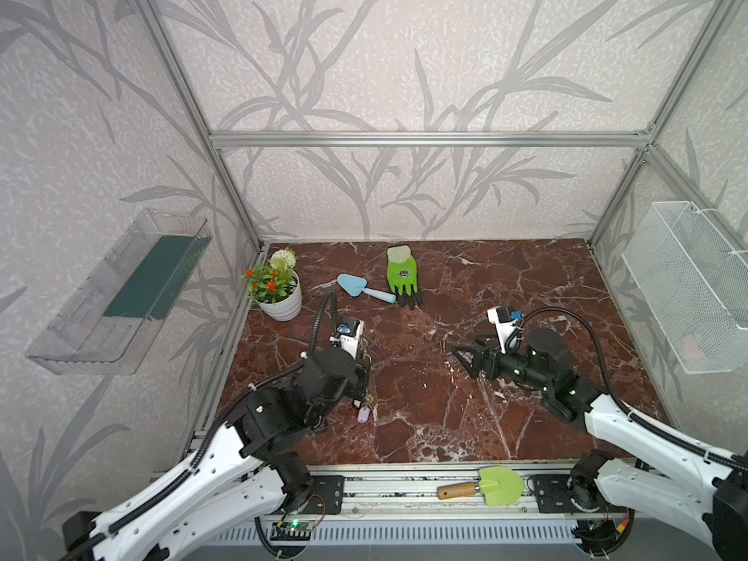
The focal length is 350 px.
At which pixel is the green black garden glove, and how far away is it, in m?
(402, 265), 1.155 m
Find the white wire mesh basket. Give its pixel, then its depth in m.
(709, 321), 0.778 m
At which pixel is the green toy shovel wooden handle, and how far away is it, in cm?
(502, 480), 76.0 cm
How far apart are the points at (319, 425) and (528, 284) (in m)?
0.80
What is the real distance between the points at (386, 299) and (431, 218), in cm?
33.6
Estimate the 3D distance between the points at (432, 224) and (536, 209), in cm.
35.0
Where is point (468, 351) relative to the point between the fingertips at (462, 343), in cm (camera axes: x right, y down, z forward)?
-0.2, -0.1, -9.1
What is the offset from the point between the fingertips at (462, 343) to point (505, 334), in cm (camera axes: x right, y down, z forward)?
7.7, -3.2, -7.1
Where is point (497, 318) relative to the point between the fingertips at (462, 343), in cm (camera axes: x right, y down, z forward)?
5.9, -6.4, -7.2
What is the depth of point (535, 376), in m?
0.66
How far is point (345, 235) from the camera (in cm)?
125.8
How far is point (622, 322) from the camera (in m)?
1.04
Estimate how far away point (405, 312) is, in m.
1.05
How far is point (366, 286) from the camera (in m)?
1.10
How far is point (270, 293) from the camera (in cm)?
92.2
